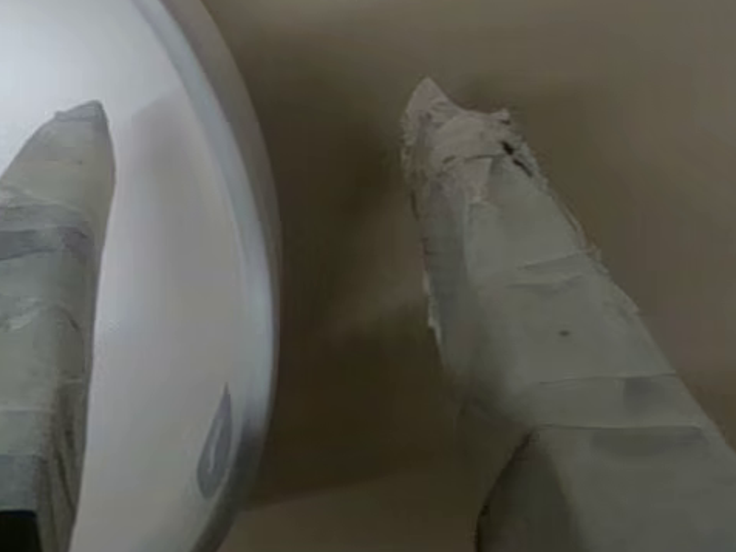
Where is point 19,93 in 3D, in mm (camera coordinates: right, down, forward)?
(-51, -27, 140)

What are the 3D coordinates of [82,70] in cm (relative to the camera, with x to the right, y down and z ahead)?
(-4.1, -3.0, 14.0)

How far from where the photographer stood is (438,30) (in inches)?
5.97

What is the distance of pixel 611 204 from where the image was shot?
0.161 m

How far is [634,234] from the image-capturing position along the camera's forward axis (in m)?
0.163

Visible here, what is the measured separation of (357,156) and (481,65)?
2.3 cm

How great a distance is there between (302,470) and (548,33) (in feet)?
0.280

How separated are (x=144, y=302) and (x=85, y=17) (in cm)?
4.3

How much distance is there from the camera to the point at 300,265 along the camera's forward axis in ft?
0.548

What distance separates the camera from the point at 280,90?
0.510 ft

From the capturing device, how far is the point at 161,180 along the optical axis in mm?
145

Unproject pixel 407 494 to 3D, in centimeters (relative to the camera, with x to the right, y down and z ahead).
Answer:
(0.6, 3.8, 18.2)

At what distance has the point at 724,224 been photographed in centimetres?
16.2

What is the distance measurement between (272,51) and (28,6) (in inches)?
1.50

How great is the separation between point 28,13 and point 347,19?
0.048 m

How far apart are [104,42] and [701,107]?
8.8 cm

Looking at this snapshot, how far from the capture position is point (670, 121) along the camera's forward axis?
156 mm

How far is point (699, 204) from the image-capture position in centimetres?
16.1
